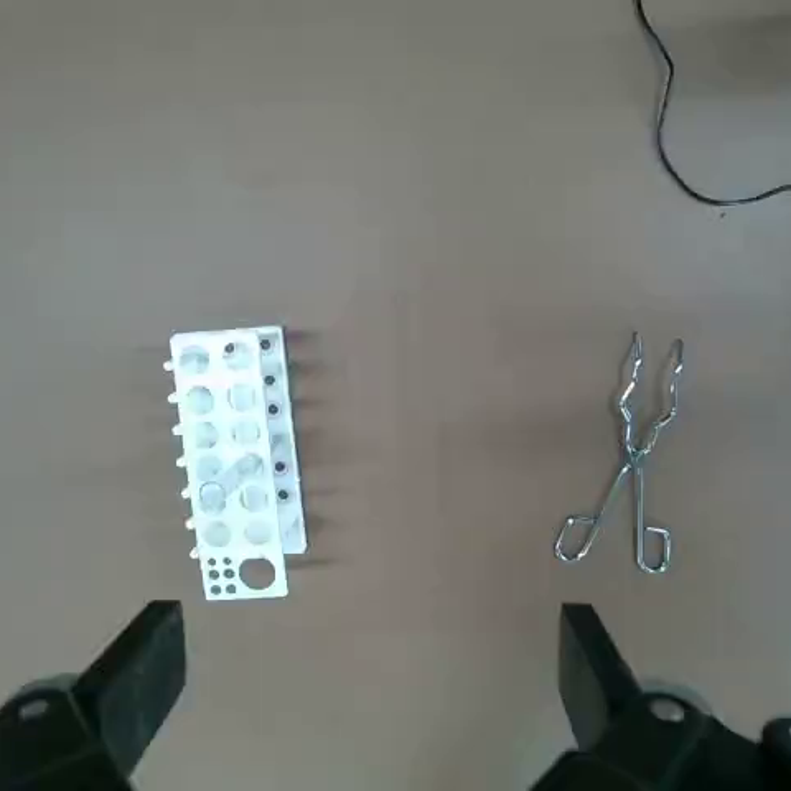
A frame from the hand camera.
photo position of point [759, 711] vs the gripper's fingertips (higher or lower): lower
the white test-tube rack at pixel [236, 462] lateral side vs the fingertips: left
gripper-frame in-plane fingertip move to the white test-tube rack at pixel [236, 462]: left by 138 mm; down by 41 mm
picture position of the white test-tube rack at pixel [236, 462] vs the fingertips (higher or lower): higher
